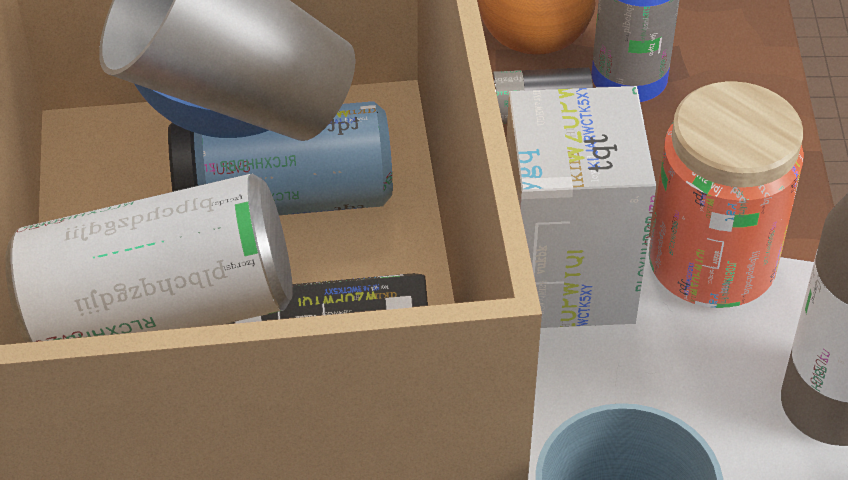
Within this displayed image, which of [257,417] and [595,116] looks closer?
[257,417]

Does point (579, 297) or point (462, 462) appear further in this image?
point (579, 297)

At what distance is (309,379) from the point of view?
0.755 m

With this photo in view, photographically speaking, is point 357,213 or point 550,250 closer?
point 550,250

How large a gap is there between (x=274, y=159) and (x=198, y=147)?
4.5 centimetres

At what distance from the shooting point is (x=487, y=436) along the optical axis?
31.61 inches

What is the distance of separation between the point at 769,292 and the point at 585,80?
180 millimetres

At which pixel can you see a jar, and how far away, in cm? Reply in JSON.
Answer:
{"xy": [296, 166], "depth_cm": 102.2}

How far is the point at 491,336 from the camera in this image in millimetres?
747

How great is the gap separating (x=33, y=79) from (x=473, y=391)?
447mm

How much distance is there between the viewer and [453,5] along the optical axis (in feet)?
2.905

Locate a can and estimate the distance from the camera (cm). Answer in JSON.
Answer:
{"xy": [152, 264], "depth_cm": 80.2}

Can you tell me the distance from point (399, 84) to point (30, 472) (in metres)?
0.442

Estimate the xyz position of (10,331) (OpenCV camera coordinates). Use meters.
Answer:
(-0.215, 0.048, 0.920)

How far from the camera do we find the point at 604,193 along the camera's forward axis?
36.58 inches

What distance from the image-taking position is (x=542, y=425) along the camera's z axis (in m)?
0.969

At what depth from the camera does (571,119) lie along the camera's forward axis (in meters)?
0.958

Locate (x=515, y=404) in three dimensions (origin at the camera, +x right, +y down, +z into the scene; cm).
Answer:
(4.1, 7.3, 78.7)

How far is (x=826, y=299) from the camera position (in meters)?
0.889
